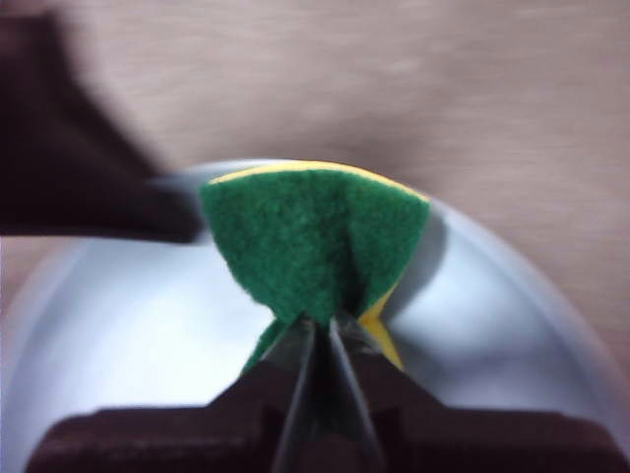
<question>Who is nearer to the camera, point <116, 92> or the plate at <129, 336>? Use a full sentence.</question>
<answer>Of point <116, 92> and the plate at <129, 336>, the lower depth value goes to the plate at <129, 336>.</answer>
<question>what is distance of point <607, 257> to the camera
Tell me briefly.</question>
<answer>Point <607, 257> sits 27.7 centimetres from the camera.</answer>
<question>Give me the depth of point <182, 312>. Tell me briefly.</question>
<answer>Looking through the camera, point <182, 312> is about 24.3 centimetres away.</answer>
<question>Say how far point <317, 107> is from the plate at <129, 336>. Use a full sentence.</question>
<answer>The real-world distance between point <317, 107> and the plate at <129, 336> is approximately 23.0 centimetres.</answer>
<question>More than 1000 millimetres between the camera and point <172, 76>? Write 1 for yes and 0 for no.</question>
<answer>0</answer>
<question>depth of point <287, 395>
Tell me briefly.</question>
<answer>Point <287, 395> appears at a camera distance of 8.4 centimetres.</answer>
